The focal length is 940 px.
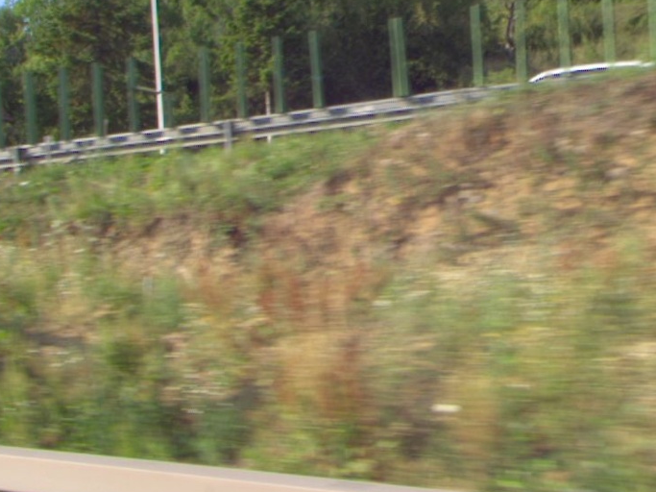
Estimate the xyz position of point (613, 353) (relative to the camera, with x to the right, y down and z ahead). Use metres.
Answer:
(1.78, 0.64, 5.75)

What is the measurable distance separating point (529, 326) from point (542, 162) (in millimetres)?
5555

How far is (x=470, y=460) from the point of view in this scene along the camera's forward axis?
18.8 ft

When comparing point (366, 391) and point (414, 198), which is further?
point (414, 198)

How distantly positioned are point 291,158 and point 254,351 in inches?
282

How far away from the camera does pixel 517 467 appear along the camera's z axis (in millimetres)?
5647

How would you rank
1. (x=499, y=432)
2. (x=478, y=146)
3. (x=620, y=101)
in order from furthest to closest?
(x=478, y=146) > (x=620, y=101) > (x=499, y=432)

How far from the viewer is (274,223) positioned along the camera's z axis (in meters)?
12.3

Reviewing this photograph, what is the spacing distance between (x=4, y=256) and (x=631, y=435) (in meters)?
9.00

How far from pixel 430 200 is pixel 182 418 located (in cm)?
499

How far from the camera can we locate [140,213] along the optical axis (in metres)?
14.0

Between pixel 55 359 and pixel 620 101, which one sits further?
pixel 620 101

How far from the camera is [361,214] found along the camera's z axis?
36.9ft

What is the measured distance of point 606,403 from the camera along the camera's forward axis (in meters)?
5.54

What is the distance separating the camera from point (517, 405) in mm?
5613

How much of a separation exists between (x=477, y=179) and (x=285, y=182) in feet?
10.8

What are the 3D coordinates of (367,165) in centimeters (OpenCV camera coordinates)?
(53, -101, 1253)

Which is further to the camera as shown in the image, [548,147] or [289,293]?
[548,147]

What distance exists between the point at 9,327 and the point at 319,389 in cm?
442

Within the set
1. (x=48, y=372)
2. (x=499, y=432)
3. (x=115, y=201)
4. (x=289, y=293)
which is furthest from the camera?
(x=115, y=201)

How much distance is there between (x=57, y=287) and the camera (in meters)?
11.1

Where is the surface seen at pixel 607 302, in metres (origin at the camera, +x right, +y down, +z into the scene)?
(1.84, 0.35, 6.08)

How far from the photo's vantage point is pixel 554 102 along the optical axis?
11.7 meters
